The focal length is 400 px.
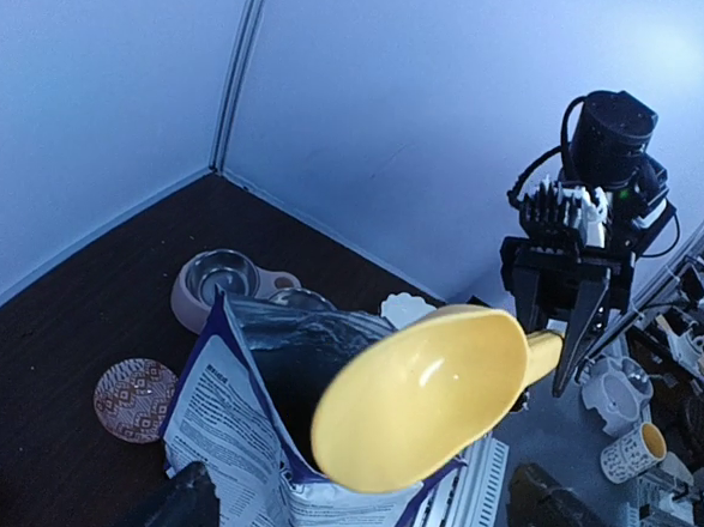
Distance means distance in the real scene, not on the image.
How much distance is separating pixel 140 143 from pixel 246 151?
297mm

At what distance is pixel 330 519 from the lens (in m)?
0.258

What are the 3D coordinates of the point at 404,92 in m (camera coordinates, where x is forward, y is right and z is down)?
(0.734, 0.101, -0.332)

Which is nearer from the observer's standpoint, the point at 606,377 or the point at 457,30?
the point at 457,30

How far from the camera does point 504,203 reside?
0.766m

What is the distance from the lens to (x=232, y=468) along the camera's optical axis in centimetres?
31.8

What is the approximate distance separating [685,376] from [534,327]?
134.6cm

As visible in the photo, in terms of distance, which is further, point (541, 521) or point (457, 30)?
point (457, 30)

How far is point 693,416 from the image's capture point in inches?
44.12

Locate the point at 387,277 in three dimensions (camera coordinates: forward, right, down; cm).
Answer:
(85.7, 7.7, 2.9)

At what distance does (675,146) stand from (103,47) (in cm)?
98.9

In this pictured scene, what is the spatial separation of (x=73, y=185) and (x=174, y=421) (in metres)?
0.488

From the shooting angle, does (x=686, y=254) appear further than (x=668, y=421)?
No

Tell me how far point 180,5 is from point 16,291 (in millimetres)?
559

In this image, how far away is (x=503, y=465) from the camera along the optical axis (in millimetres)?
588

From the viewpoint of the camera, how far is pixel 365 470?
132mm

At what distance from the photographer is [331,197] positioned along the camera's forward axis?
91.3cm

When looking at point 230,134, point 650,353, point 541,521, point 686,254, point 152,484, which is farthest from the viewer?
point 650,353

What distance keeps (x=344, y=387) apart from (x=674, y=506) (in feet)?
3.314

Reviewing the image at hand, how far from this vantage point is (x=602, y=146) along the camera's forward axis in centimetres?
24.0

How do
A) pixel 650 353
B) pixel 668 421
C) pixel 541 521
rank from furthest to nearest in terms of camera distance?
1. pixel 668 421
2. pixel 650 353
3. pixel 541 521

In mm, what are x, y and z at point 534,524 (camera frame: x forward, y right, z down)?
(64, 37, 52)

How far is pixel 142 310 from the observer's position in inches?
22.91
